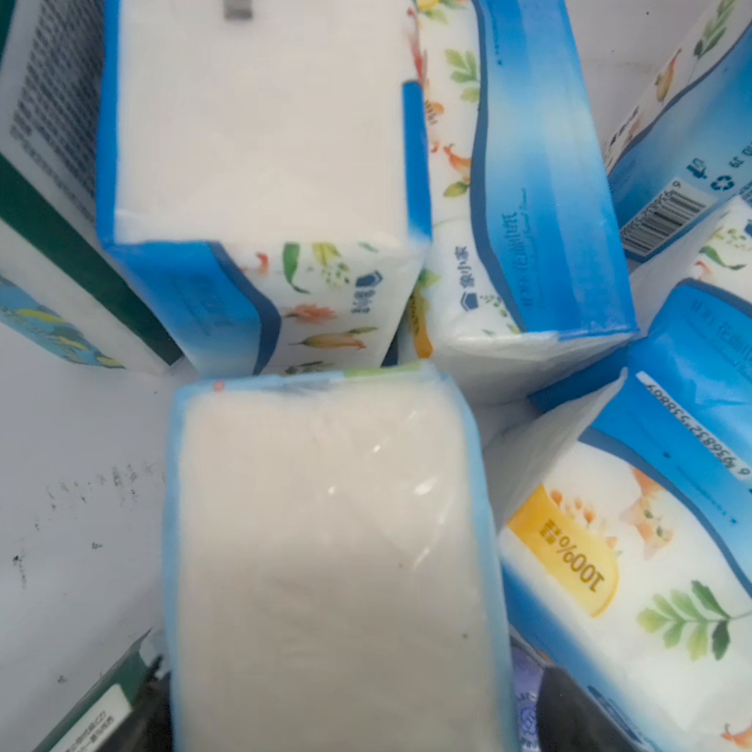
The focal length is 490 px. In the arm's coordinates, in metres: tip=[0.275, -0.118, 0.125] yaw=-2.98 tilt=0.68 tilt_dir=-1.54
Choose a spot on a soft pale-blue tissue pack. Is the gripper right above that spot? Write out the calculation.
Soft pale-blue tissue pack: pixel (325, 601)
Spot straight below the gripper: (367, 698)
Error right in the image ≈ -0.009 m
Error up in the image ≈ 0.021 m
Image right, in the arm's axes = (cos(yaw), sin(yaw)) = (cos(-2.98), sin(-2.98)) = (-0.987, -0.161)
Image up, in the arm's axes = (-sin(yaw), cos(yaw)) = (0.161, -0.987)
Move = error right · image right + error up · image up = -0.009 · (-0.987, -0.161) + 0.021 · (0.161, -0.987) = (0.012, -0.019) m
Goal = tip + move = (0.275, -0.118) + (0.012, -0.019) = (0.287, -0.137) m
Length of the move = √(0.012² + (-0.019)²) = 0.022 m
Lined up (within 0.02 m)? 0.022 ≥ 0.02, so no
